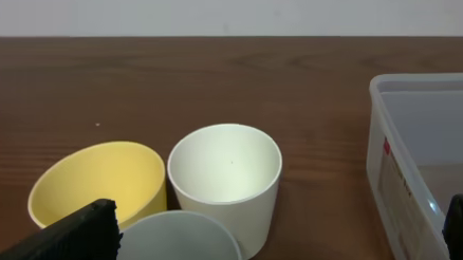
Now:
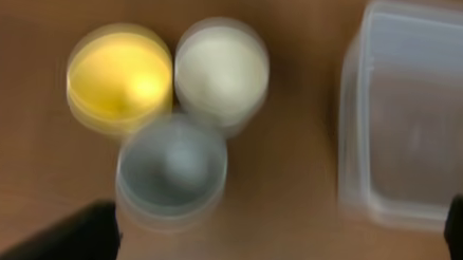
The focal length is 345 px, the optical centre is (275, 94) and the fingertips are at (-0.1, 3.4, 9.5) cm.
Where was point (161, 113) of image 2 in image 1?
[150, 213]
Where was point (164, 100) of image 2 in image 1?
[157, 198]
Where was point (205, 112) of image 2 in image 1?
[209, 204]
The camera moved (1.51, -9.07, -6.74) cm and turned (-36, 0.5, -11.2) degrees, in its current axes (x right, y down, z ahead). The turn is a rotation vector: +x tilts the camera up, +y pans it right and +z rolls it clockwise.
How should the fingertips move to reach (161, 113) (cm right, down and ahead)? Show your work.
Match in image 1: (150, 213)
Lens distortion: small
Without the rotation = (150, 213) rotated by (36, -0.5, 11.2) degrees = (146, -38)
Parallax in y = -38 - 113 = -151 px
Pixels from centre = -38 - 94 = -132 px
Depth = (focal length · move down - pixels from centre · move ahead) / parallax = (345 · (-9.07) - (-132) · (-6.74)) / (-151) = (-3129.15 - 889.68) / (-151) = -4018.83 / (-151) = 26.6 cm
Right of the camera = (x - centre x) · depth / focal length = (161 - 275) · 26.6 / 345 = -8.8 cm
Down from the camera = (y - centre y) · depth / focal length = (113 - 94) · 26.6 / 345 = 1.5 cm
Offset = (right, down, depth) - fingertips = (-8.8, 1.5, 26.6) - (-0.1, 3.4, 9.5) = (-8.7, -1.9, 17.1) cm
Is that point where the fingertips would close? no
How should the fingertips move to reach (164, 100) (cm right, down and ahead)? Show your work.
Match in image 1: (157, 198)
Lens distortion: small
Without the rotation = (157, 198) rotated by (36, -0.5, 11.2) degrees = (153, -52)
Parallax in y = -52 - 100 = -152 px
Pixels from centre = -52 - 94 = -146 px
Depth = (focal length · move down - pixels from centre · move ahead) / parallax = (345 · (-9.07) - (-146) · (-6.74)) / (-152) = (-3129.15 - 984.04) / (-152) = -4113.19 / (-152) = 27.1 cm
Right of the camera = (x - centre x) · depth / focal length = (164 - 275) · 27.1 / 345 = -8.7 cm
Down from the camera = (y - centre y) · depth / focal length = (100 - 94) · 27.1 / 345 = 0.5 cm
Offset = (right, down, depth) - fingertips = (-8.7, 0.5, 27.1) - (-0.1, 3.4, 9.5) = (-8.6, -2.9, 17.6) cm
Is that point where the fingertips would close? no
